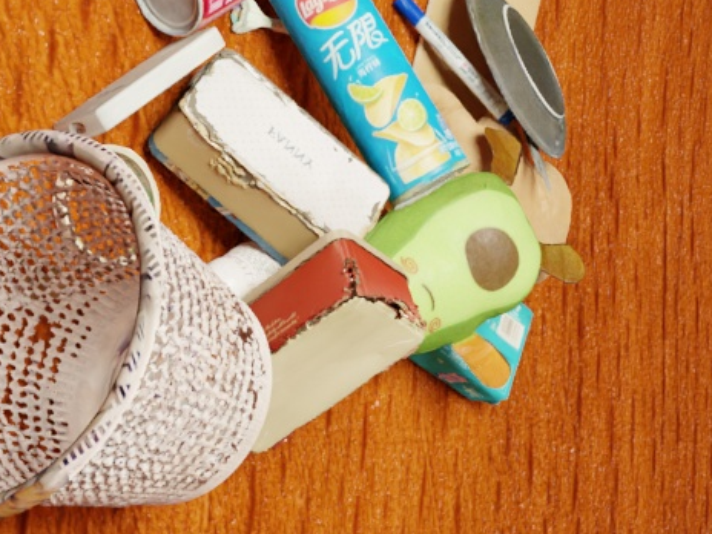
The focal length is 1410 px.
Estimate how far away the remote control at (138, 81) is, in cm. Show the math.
Opposite edges: (72, 133), (218, 31)
True size parallel to the image plane ≈ 12.4 cm
Size in pixels = √((218 - 72)² + (133 - 31)²) = 178 px
Depth = focal length · true size / size in pixels = 1410 · 12.4 / 178 = 98.2 cm
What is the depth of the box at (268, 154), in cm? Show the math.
Opposite edges: (189, 82), (366, 233)
True size parallel to the image plane ≈ 16.9 cm
Size in pixels = √((366 - 189)² + (233 - 82)²) = 233 px
Depth = focal length · true size / size in pixels = 1410 · 16.9 / 233 = 102.3 cm
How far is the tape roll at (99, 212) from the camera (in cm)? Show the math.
Opposite edges: (105, 144), (105, 266)
True size parallel to the image plane ≈ 8.5 cm
Size in pixels = 266 - 144 = 122 px
Depth = focal length · true size / size in pixels = 1410 · 8.5 / 122 = 98.2 cm
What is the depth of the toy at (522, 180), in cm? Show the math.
Opposite edges: (443, 84), (568, 283)
True size parallel to the image plane ≈ 20.8 cm
Size in pixels = √((568 - 443)² + (283 - 84)²) = 235 px
Depth = focal length · true size / size in pixels = 1410 · 20.8 / 235 = 124.8 cm
